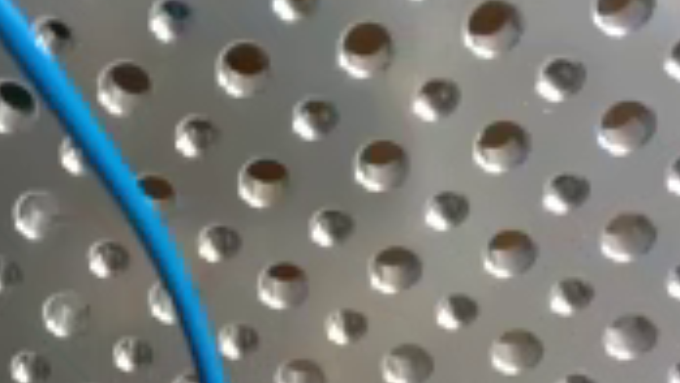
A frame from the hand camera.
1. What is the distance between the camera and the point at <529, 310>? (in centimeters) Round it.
Close to 21 centimeters.
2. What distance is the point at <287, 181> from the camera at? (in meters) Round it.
Close to 0.21 meters.
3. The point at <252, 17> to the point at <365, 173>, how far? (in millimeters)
About 34 millimeters.
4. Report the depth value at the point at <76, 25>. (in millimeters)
That's 190 millimeters.
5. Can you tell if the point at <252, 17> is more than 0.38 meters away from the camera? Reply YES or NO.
NO
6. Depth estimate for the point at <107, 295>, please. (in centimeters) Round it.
21 centimeters, roughly.
